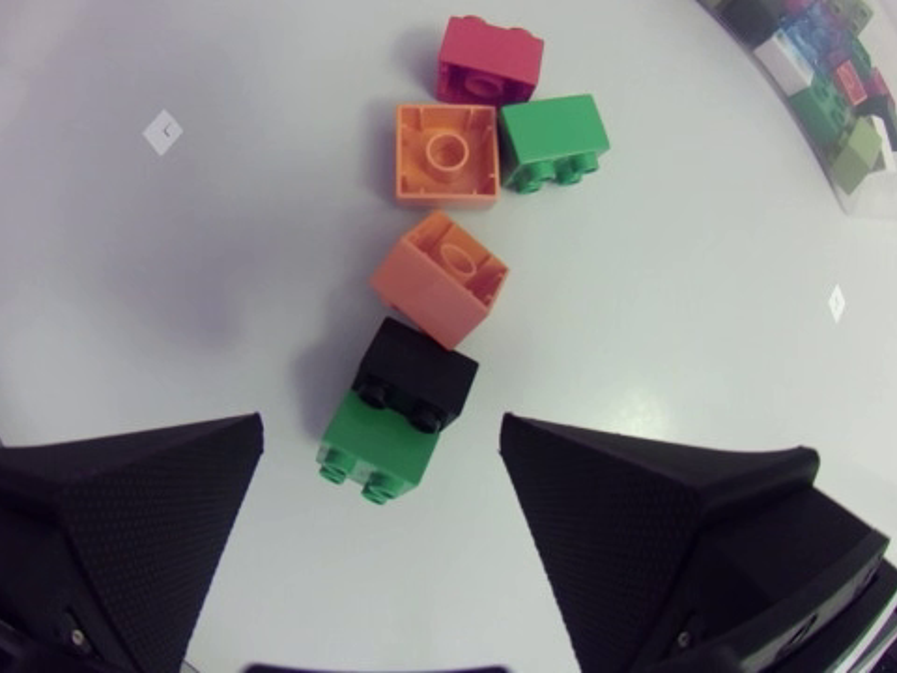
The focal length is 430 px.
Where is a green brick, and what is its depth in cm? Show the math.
Pixel: (376, 451)
Endpoints: (327, 428), (420, 475)
Span in pixels = √((420 − 327)² + (475 − 428)²) = 104 px
Physical span ≈ 3.1 cm
Depth = focal length × physical span / span in pixels = 430 × 3.1 / 104 = 12.8 cm
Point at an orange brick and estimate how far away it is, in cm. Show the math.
Pixel: (438, 277)
Endpoints: (397, 243), (485, 317)
Span in pixels = √((485 − 397)² + (317 − 243)²) = 115 px
Physical span ≈ 3.1 cm
Depth = focal length × physical span / span in pixels = 430 × 3.1 / 115 = 11.6 cm
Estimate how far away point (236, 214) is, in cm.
15.3
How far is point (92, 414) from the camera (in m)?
0.165
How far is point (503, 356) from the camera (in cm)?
14.7
